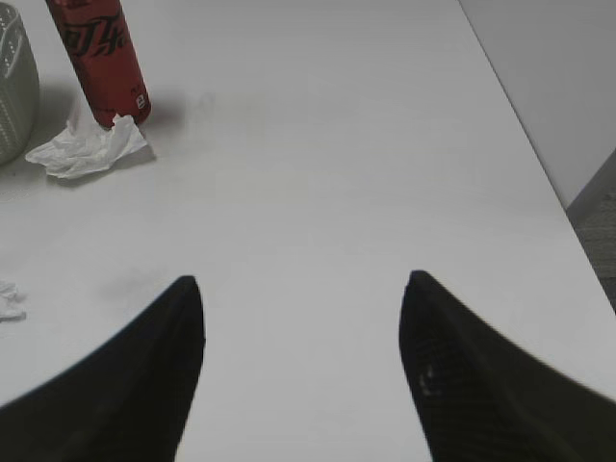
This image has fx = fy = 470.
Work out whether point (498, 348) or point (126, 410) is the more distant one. Point (498, 348).
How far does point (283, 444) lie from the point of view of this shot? 12.3 inches.
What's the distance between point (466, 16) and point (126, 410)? 28.4 inches.
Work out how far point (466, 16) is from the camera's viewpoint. 26.4 inches.
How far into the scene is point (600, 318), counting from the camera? 14.9 inches.
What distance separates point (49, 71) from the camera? 22.0 inches.
